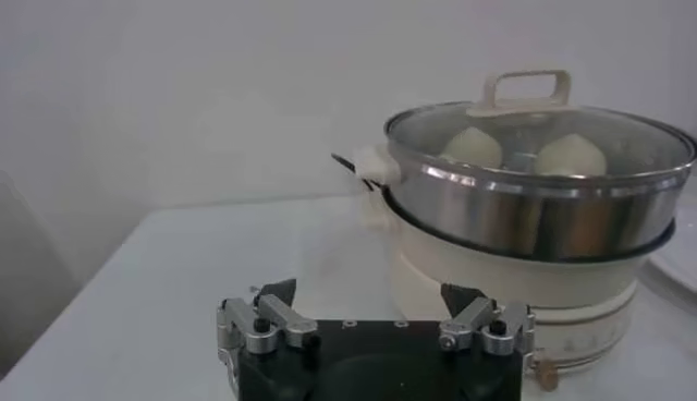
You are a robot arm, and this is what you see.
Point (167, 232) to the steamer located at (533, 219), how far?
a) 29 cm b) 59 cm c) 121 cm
b) 59 cm
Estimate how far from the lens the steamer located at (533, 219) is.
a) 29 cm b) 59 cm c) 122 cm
a) 29 cm
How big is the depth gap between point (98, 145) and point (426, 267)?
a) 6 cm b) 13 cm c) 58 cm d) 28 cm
d) 28 cm
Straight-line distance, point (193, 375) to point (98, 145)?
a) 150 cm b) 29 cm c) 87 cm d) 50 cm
d) 50 cm
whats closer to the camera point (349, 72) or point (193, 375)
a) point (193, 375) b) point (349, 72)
a) point (193, 375)
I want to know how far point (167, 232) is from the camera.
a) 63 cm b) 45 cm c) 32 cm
a) 63 cm
